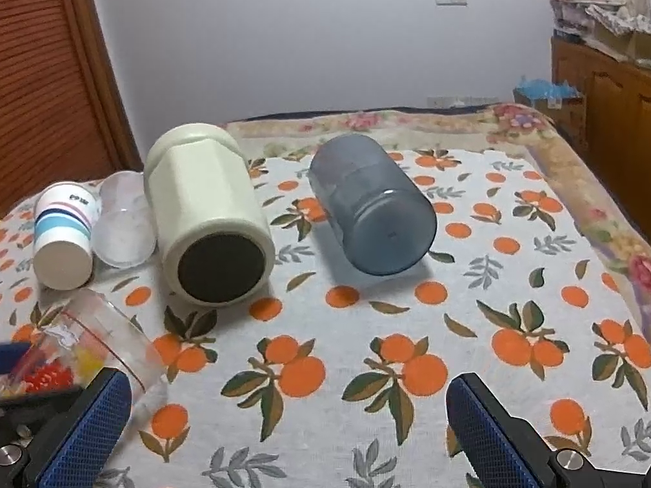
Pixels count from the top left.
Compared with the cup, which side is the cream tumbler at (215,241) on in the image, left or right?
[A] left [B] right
B

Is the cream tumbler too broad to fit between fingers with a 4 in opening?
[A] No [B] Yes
A

